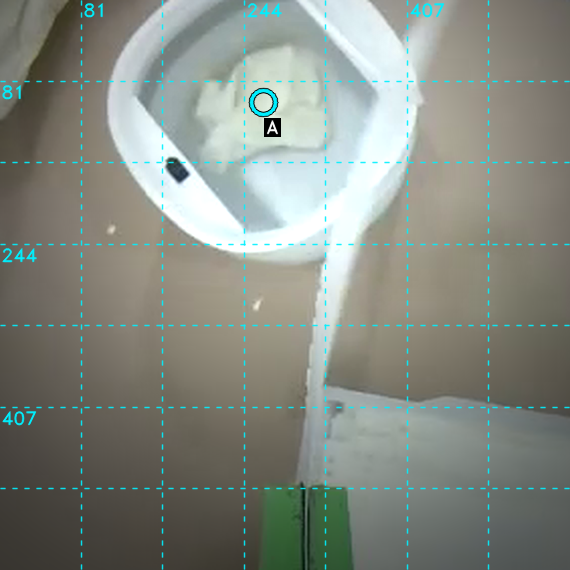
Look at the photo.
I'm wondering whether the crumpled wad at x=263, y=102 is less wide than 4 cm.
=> nope
